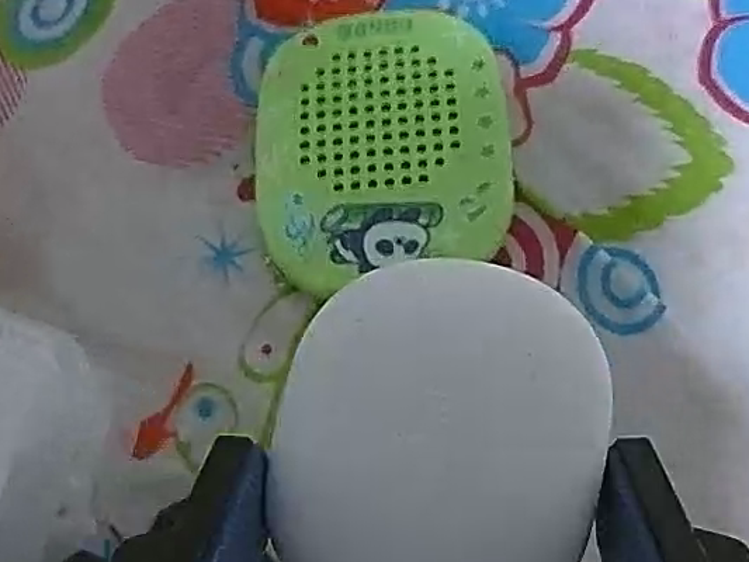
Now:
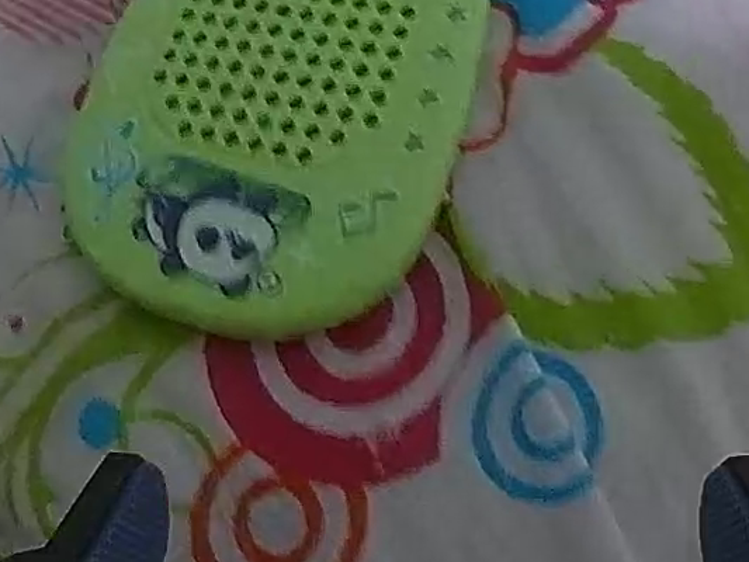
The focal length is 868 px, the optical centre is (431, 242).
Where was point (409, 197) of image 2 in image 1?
[497, 183]
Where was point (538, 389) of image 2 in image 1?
[613, 268]
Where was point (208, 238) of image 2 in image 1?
[385, 246]
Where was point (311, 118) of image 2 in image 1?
[417, 156]
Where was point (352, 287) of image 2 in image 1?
[485, 244]
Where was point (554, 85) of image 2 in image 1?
[550, 90]
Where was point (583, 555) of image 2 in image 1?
[674, 353]
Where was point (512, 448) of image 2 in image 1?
[609, 307]
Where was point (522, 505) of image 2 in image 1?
[627, 337]
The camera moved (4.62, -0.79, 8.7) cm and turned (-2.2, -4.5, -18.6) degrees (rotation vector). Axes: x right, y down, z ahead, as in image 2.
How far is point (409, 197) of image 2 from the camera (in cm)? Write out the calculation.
Match in image 1: (497, 183)
Lens distortion: small
Without the rotation = (497, 183) rotated by (2.2, 4.5, 18.6) degrees = (586, 185)
Disparity in x = 586 - 409 = 177 px
Pixels from centre = 586 - 431 = 155 px
Depth = (focal length * move right - pixels from centre * move ahead) / disparity = (868 * 4.62 - 155 * 8.7) / 177 = (4010.16 - 1348.5) / 177 = 2661.66 / 177 = 15.0 cm
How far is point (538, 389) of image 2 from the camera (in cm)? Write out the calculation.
Match in image 1: (613, 268)
Lens distortion: small
Without the rotation = (613, 268) rotated by (2.2, 4.5, 18.6) degrees = (671, 304)
Disparity in x = 671 - 538 = 133 px
Pixels from centre = 671 - 431 = 240 px
Depth = (focal length * move right - pixels from centre * move ahead) / disparity = (868 * 4.62 - 240 * 8.7) / 133 = (4010.16 - 2088) / 133 = 1922.16 / 133 = 14.5 cm
